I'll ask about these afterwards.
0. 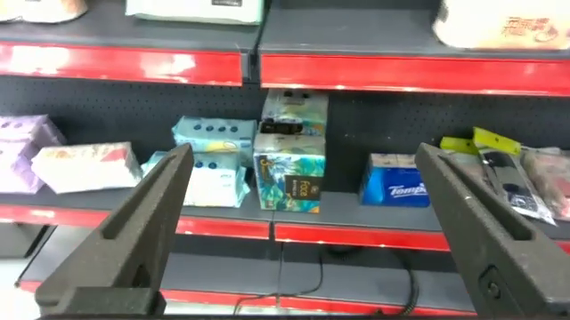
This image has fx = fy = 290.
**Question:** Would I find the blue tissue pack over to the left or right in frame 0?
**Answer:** right

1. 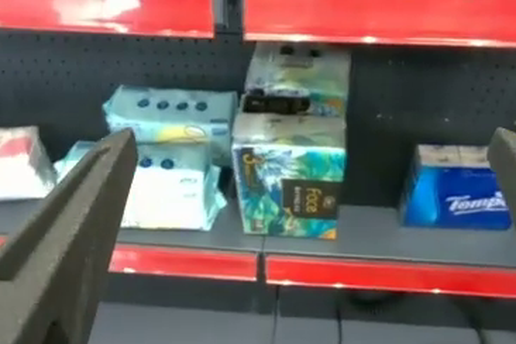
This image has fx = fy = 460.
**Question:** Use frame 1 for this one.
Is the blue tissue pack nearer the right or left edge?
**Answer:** right

